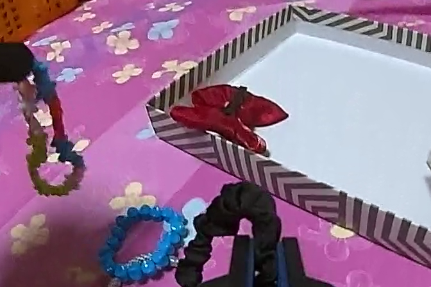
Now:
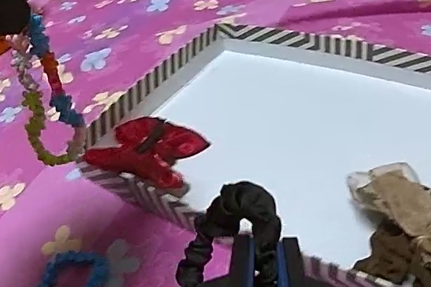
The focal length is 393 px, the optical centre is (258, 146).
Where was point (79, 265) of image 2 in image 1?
[153, 220]
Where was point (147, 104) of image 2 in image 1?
[225, 73]
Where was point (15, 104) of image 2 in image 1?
[75, 65]
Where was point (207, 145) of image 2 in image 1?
[285, 116]
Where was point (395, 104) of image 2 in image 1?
out of view
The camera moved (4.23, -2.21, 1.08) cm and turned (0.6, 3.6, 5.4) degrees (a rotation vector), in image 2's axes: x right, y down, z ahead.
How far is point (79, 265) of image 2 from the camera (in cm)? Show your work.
In image 1: (153, 220)
Lens distortion: too large to triangulate
Estimated depth ≈ 25.1 cm
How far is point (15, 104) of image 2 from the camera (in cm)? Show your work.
In image 1: (75, 65)
Lens distortion: too large to triangulate
Estimated depth ≈ 44.7 cm
